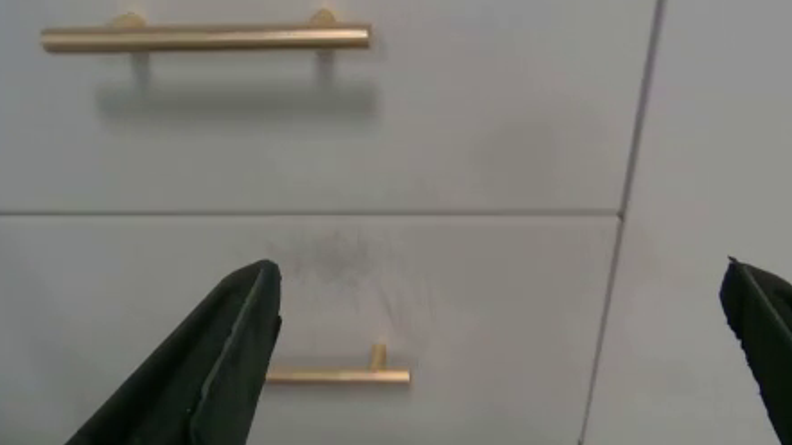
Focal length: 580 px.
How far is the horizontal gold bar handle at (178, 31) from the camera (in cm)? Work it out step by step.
Real size ≈ 13.8 cm
Edge pixels: (42, 34), (370, 28)
Size in the image = √((370 − 42)² + (34 − 28)²) = 328 px
Depth = focal length × real size / size in the image = 580 × 13.8 / 328 = 24.4 cm
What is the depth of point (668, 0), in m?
0.248
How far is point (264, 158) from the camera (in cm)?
30.7
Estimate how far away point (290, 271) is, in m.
0.361
